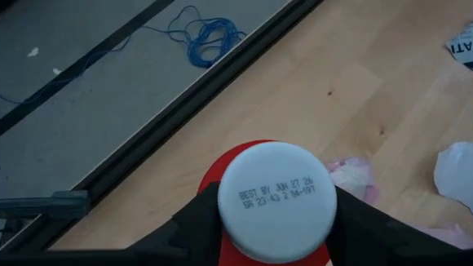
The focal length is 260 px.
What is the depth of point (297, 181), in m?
0.08
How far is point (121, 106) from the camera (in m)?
1.22
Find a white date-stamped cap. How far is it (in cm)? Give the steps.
Position in the image: (276, 192)
Opposite edges: (277, 142), (277, 263)
Size in pixels = 263 - 142 = 121 px
Real size ≈ 3.7 cm
Depth = focal length * real size / size in pixels = 260 * 3.7 / 121 = 8.0 cm
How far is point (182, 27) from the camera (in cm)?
137.1
